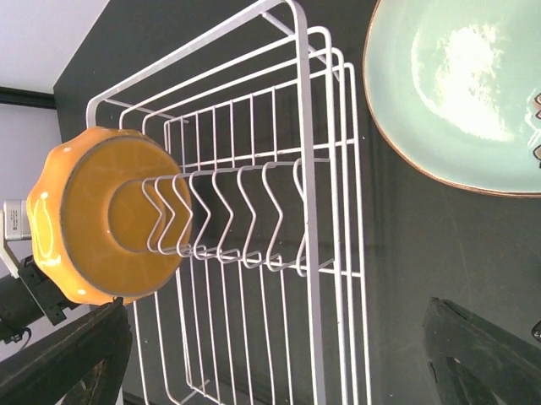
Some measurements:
To bring the fingertips to the pale green plate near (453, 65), the gripper must move 12 cm to the right, 6 cm up and 18 cm forward.
